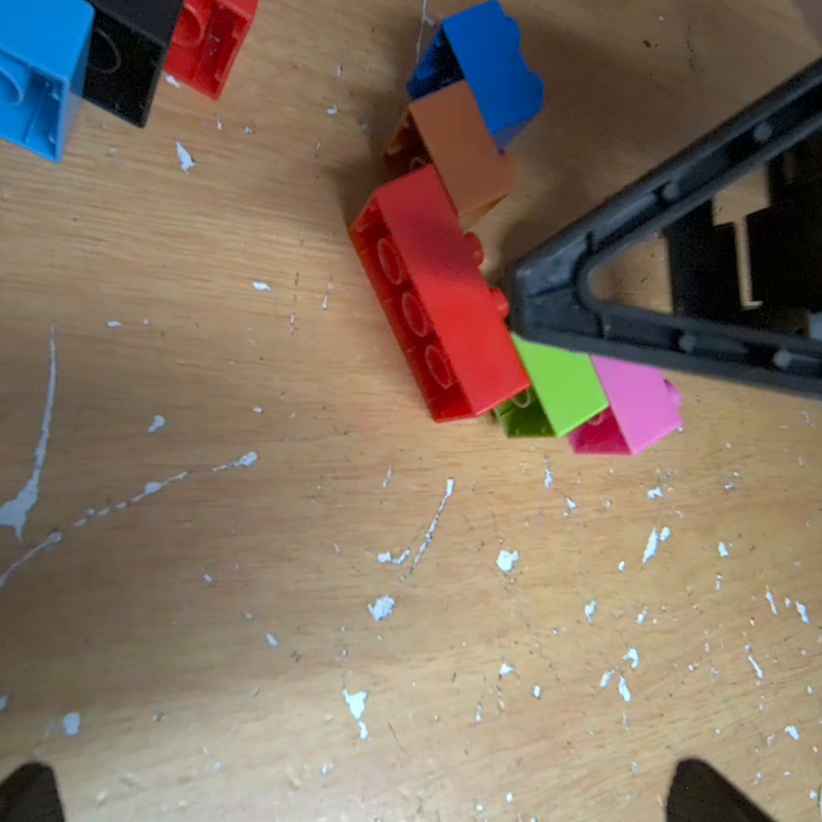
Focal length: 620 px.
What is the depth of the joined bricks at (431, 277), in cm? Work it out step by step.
True span ≈ 6.7 cm
Edge pixels: (388, 182), (492, 410)
Span in pixels = √((492 − 388)² + (410 − 182)²) = 251 px
Distance from the camera = focal length × true span ÷ span in pixels = 620 × 6.7 ÷ 251 = 16.5 cm
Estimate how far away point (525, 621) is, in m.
0.209
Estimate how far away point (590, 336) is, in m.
0.146
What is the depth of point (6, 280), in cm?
14.8
